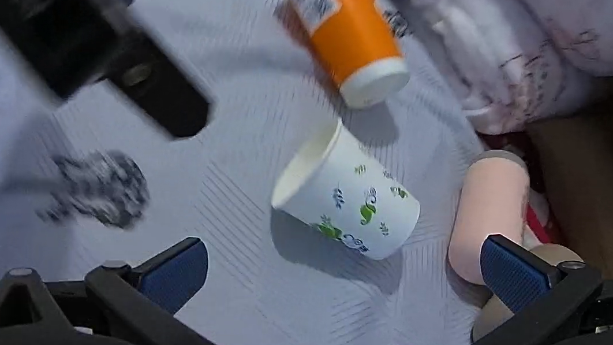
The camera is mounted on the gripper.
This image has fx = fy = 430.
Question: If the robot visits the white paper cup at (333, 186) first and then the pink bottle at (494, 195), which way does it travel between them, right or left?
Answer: right

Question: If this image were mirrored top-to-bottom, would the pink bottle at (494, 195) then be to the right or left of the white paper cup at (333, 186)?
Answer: right

